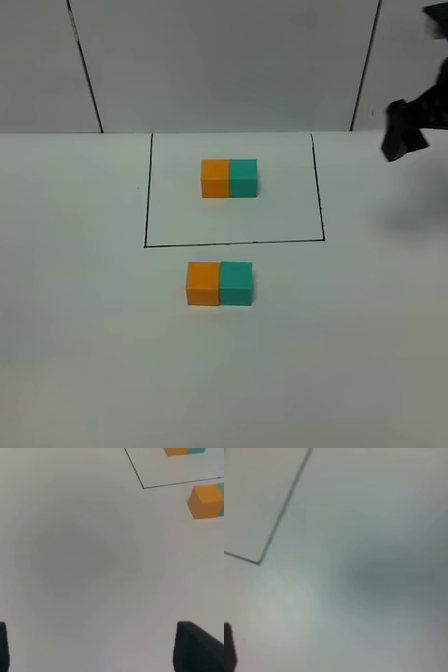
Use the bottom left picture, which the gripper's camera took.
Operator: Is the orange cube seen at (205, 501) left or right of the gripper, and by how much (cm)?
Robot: Looks like 19.1 centimeters right.
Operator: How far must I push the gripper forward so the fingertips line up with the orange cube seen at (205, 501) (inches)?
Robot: Approximately 11.2 inches.
